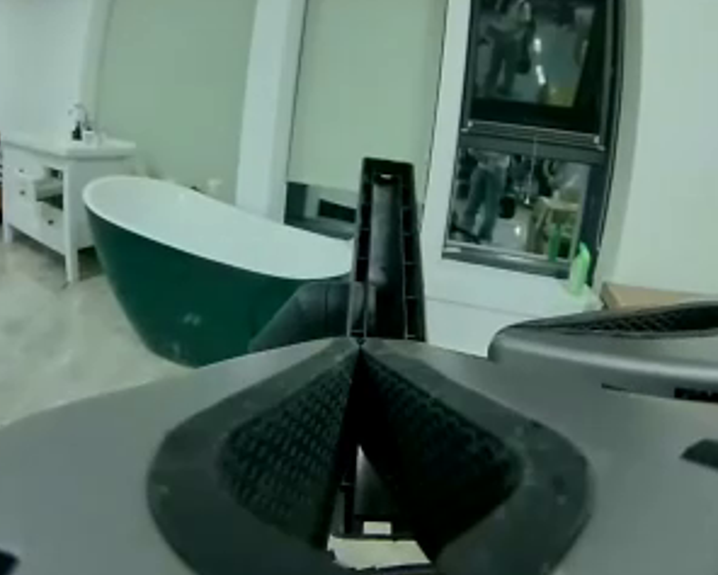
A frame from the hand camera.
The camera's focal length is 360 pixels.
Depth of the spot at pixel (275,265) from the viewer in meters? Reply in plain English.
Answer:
I'd estimate 1.38 metres.
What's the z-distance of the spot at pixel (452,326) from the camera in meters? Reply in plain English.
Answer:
Around 1.69 metres.
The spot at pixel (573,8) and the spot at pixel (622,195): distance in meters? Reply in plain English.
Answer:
The distance is about 0.91 metres.
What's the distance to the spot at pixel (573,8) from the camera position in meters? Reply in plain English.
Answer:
I'd say 1.23 metres.
